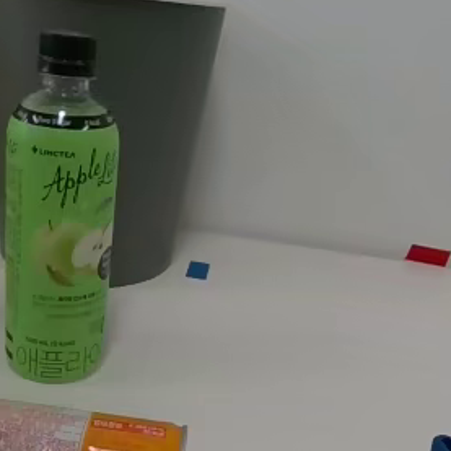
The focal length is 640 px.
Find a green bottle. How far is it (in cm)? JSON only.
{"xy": [62, 157], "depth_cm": 33.9}
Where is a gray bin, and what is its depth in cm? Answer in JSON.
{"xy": [155, 74], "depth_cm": 46.2}
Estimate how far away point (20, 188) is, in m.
0.349
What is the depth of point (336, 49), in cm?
59.8
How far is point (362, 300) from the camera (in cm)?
57.9
